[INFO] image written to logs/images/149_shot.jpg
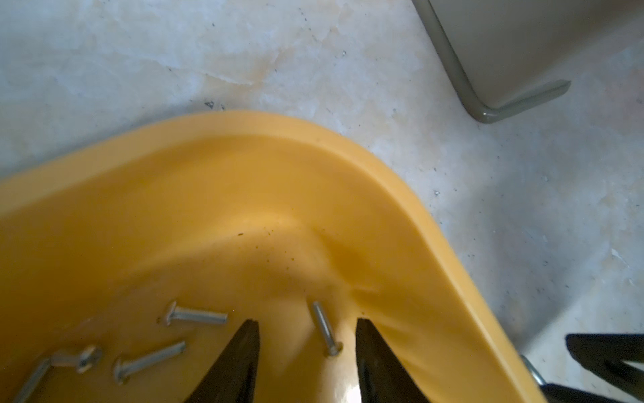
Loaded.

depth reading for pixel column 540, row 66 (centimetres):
13
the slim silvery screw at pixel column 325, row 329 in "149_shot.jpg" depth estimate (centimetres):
10
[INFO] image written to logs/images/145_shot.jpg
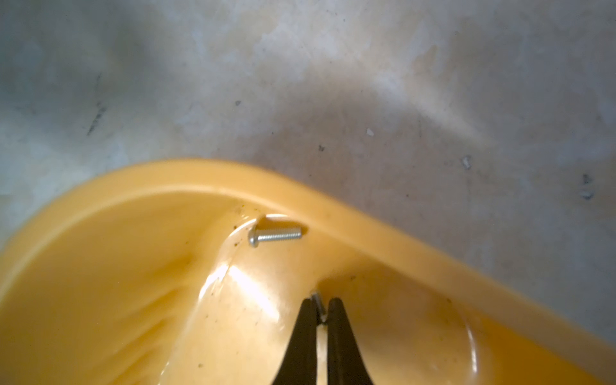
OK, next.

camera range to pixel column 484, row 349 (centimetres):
10
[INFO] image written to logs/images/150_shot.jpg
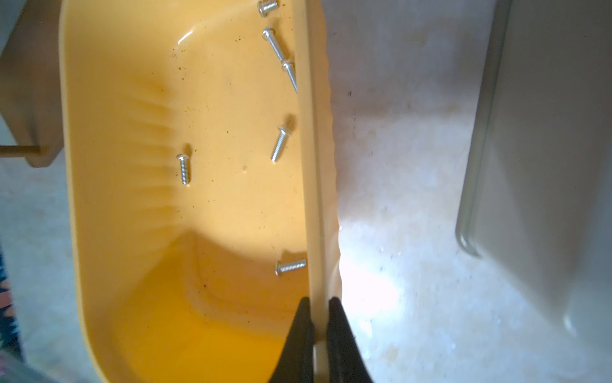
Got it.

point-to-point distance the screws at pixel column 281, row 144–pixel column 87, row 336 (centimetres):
15
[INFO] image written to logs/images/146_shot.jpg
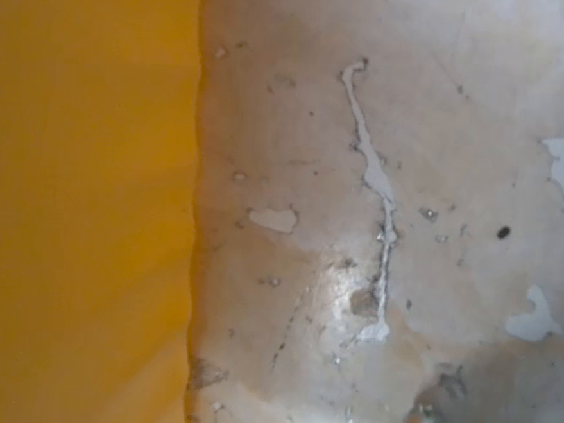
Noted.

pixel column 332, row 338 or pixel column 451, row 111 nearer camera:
pixel column 451, row 111
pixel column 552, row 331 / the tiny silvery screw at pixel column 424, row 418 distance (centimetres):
4
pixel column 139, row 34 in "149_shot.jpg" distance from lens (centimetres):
11
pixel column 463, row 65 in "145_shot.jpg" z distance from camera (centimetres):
10
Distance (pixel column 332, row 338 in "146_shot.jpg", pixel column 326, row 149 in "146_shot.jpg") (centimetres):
4
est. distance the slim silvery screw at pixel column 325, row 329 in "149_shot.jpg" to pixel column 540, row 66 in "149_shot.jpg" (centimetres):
17
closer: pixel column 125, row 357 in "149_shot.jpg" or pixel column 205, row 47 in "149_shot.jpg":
pixel column 125, row 357 in "149_shot.jpg"
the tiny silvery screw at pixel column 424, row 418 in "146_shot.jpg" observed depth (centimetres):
9
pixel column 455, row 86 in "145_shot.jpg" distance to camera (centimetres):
10
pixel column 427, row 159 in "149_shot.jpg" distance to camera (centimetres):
14
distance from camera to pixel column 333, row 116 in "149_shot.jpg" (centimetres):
13
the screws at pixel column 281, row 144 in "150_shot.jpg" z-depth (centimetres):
15
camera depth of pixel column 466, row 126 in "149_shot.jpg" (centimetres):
16
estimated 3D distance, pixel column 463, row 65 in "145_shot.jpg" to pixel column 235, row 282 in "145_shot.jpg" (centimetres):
14
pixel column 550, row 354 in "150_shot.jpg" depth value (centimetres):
18
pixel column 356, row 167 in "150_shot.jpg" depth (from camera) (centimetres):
19
